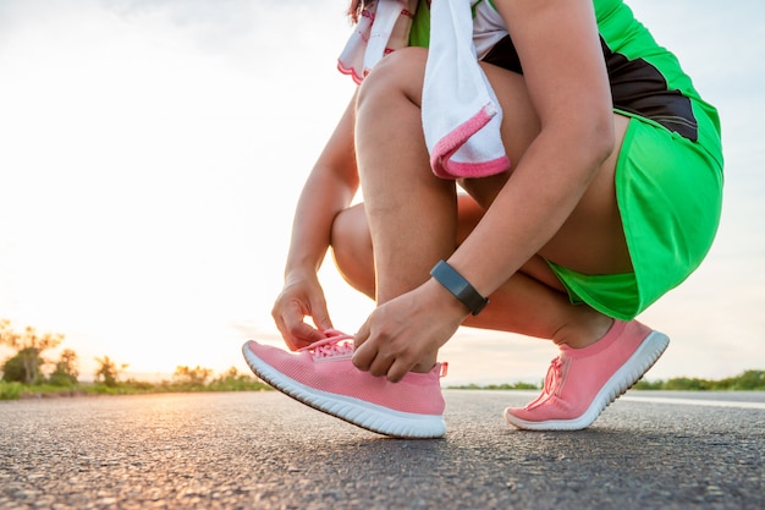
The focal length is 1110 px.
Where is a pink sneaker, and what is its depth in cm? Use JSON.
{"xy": [352, 388], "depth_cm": 134.5}
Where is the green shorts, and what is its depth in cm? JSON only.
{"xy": [655, 220], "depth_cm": 136.3}
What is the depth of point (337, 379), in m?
1.350
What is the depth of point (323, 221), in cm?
165.9
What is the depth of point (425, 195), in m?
1.339
